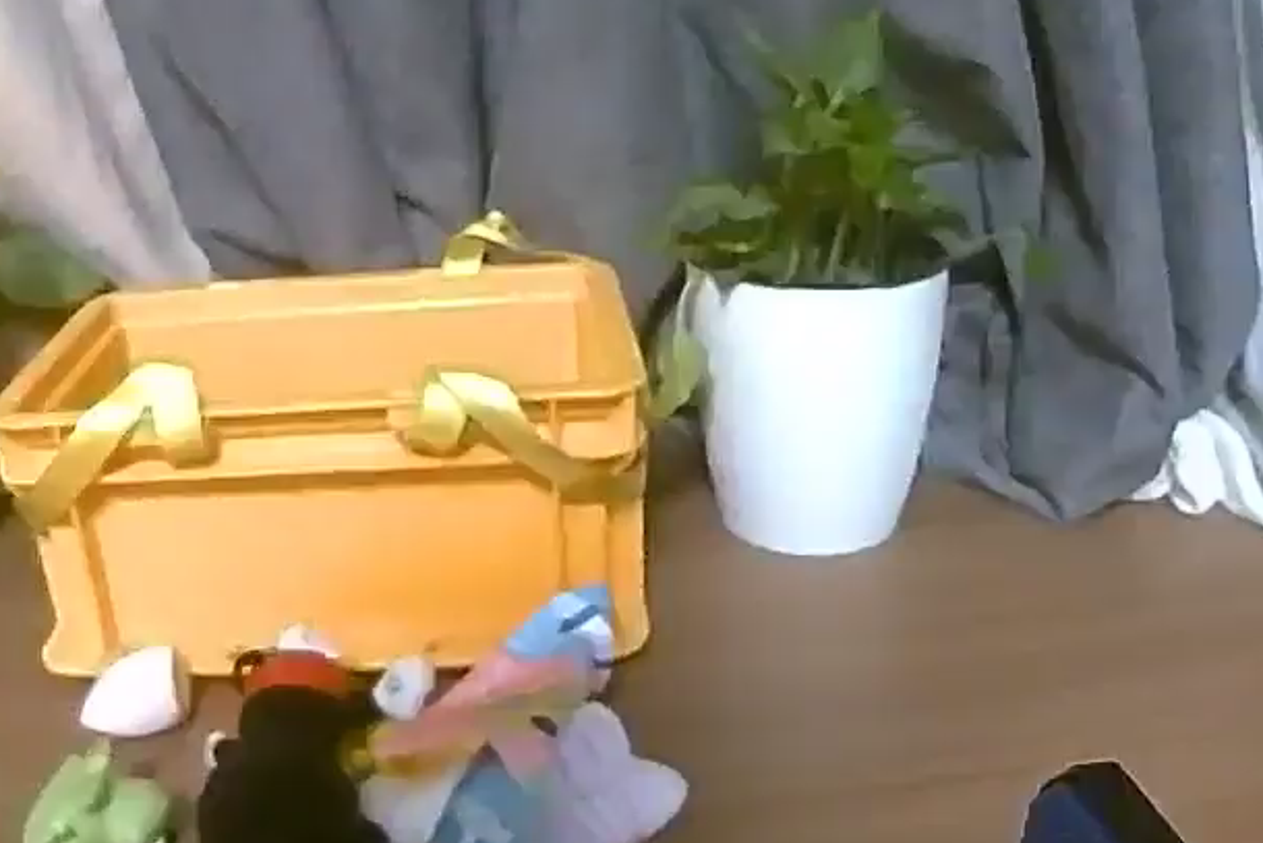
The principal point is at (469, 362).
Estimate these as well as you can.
[request] Can you work out the 3D position of the black mouse plush relative to the camera? Please use x right, y down, z forward and give the numbers in cm.
[reply] -7.6, 15.5, 43.6
